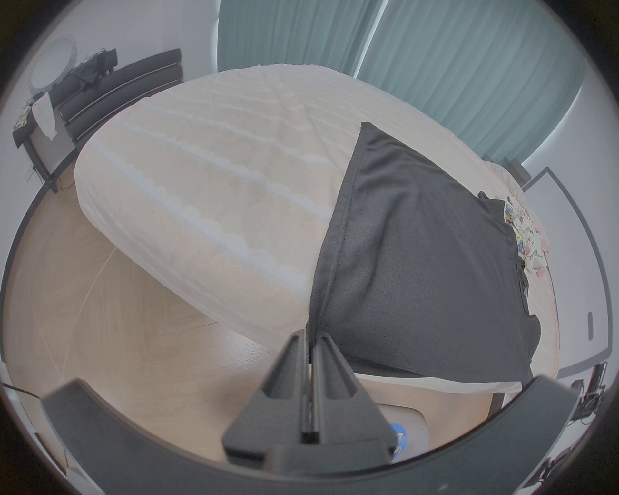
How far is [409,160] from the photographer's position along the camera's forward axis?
0.259m

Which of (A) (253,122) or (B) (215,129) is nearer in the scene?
(B) (215,129)

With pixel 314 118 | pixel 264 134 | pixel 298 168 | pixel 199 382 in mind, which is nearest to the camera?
pixel 298 168

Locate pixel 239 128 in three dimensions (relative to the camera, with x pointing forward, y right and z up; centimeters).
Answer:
(22.3, -11.0, 19.2)

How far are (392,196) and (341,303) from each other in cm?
15.6

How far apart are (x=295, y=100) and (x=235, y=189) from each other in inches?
12.74

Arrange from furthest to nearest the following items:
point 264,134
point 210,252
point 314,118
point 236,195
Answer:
1. point 314,118
2. point 264,134
3. point 236,195
4. point 210,252

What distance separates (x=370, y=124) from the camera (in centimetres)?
32.7

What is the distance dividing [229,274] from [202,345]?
476mm

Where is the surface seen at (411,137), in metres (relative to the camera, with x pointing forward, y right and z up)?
(0.396, 0.307, 0.329)

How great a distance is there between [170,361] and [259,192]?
0.596 metres

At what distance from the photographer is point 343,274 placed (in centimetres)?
13.8

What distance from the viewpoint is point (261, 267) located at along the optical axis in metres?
0.140

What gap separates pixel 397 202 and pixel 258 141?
212mm

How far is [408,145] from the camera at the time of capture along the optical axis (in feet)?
1.153

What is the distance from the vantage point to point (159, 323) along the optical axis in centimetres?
41.2

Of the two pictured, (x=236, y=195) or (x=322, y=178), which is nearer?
(x=236, y=195)

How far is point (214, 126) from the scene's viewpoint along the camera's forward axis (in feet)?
0.704

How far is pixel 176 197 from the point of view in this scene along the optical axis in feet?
0.483

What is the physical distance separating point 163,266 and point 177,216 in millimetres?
67

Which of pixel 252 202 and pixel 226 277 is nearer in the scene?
pixel 226 277

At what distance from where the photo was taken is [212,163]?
176mm

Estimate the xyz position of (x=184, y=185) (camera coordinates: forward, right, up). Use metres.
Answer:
(0.154, -0.136, 0.069)
